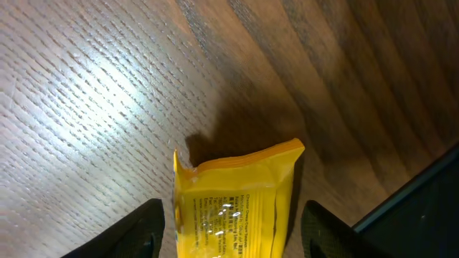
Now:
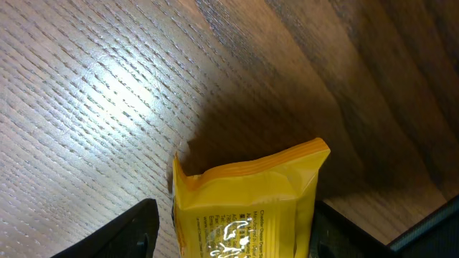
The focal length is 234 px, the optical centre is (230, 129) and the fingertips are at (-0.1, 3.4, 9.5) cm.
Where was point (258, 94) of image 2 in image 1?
[237, 102]
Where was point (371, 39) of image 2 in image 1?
[327, 62]
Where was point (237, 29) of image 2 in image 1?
[221, 48]
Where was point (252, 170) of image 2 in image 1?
[241, 163]
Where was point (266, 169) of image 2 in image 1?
[252, 162]
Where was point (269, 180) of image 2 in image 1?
[254, 171]
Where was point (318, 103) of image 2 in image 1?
[285, 111]
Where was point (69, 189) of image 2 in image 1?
[63, 180]
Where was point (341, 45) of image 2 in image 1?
[304, 66]
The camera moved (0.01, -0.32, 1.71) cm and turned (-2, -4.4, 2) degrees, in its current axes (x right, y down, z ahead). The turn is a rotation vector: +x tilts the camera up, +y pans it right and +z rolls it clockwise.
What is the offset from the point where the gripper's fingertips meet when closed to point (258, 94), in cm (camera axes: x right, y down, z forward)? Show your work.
In image 1: (237, 102)
Lens distortion: small
Without the rotation = (237, 102) rotated by (2, 4.4, -2) degrees = (254, 93)
Shift in x = 254 − 258 = -4 px, too small to triangulate
Depth ≈ 8.9 cm
Right of the camera = (x − centre x) × depth ÷ focal length = (258 − 230) × 8.9 ÷ 234 = 1.1 cm
Down from the camera = (y − centre y) × depth ÷ focal length = (94 − 129) × 8.9 ÷ 234 = -1.3 cm
Offset = (right, down, depth) − fingertips = (1.1, -1.3, 8.9) − (-0.1, 3.4, 9.5) = (1.2, -4.7, -0.6) cm
If I closed now, would that point be between the fingertips? no
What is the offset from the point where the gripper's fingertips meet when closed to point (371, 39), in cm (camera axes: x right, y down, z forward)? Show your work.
In image 1: (327, 62)
Lens distortion: small
Without the rotation = (327, 62) rotated by (2, 4.4, -2) degrees = (347, 47)
Shift in x = 347 − 371 = -24 px
Pixels from centre = 347 − 230 = 117 px
Depth = (focal length × move right − pixels from centre × move ahead) ÷ shift = (234 × 0.01 − 117 × 1.71) ÷ (-24) = (2.34 − 200.07) ÷ (-24) = -197.73 ÷ (-24) = 8.2 cm
Right of the camera = (x − centre x) × depth ÷ focal length = (371 − 230) × 8.2 ÷ 234 = 4.9 cm
Down from the camera = (y − centre y) × depth ÷ focal length = (39 − 129) × 8.2 ÷ 234 = -3.2 cm
Offset = (right, down, depth) − fingertips = (4.9, -3.2, 8.2) − (-0.1, 3.4, 9.5) = (5.0, -6.6, -1.3) cm
If I closed now, would that point be between the fingertips? no
